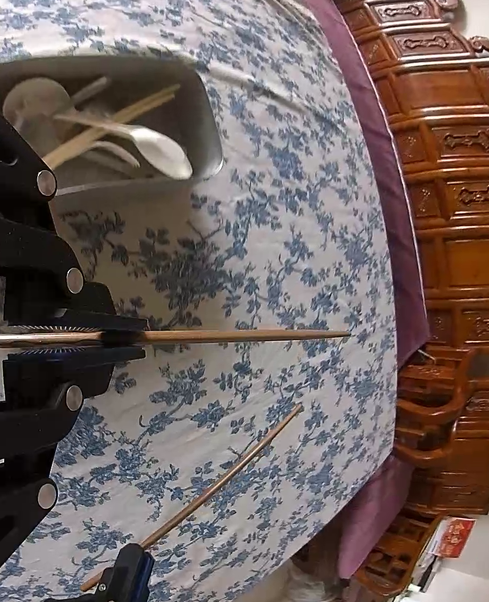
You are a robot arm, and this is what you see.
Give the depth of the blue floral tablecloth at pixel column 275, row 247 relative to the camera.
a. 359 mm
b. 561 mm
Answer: a
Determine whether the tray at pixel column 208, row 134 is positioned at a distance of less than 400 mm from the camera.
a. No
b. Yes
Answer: b
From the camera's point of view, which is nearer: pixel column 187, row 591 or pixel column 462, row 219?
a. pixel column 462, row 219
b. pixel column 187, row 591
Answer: b
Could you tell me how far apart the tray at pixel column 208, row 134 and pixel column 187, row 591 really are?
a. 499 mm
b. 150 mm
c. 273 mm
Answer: a
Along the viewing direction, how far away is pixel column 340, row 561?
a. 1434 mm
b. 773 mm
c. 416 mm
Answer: b
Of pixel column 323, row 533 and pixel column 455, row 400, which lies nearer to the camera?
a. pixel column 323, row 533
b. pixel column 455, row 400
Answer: b
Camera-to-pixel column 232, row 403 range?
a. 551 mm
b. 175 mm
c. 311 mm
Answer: c
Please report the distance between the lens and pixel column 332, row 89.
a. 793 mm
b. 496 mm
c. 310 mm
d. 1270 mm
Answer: b
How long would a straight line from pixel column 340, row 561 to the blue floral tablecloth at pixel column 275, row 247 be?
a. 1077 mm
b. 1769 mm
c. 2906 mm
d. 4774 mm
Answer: a
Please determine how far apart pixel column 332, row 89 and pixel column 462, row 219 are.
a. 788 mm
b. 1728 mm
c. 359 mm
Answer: a
